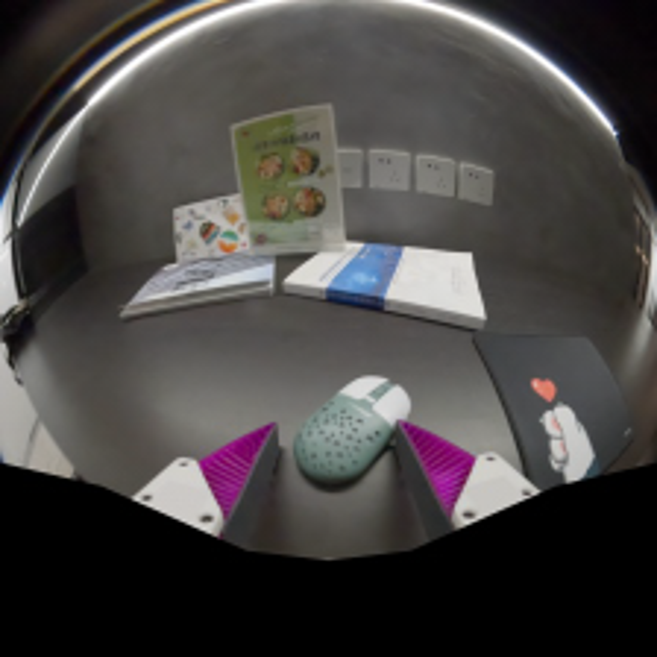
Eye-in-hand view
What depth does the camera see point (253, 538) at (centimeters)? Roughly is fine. 12 cm
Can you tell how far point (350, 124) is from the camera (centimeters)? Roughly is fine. 41 cm
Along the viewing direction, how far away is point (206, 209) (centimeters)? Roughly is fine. 52 cm
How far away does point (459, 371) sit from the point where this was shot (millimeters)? 251 mm
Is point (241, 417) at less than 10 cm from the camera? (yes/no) no
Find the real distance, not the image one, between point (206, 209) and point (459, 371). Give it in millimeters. 611 mm
